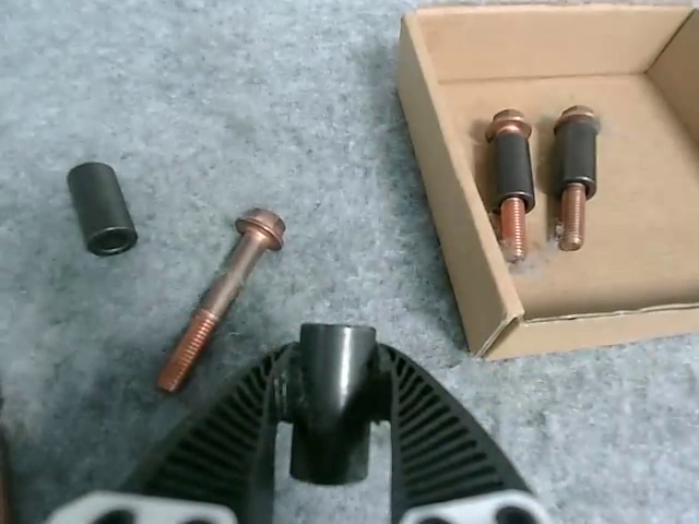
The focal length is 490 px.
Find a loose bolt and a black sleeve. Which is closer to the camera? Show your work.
Loose bolt: pixel (221, 298), depth: about 17.6 cm
Black sleeve: pixel (326, 419), depth: about 10.9 cm
Comparison: 10.9 < 17.6
Answer: black sleeve
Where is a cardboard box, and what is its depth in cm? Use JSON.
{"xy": [442, 197], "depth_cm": 19.3}
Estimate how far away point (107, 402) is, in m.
0.161
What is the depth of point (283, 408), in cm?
10.6
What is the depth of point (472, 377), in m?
0.178
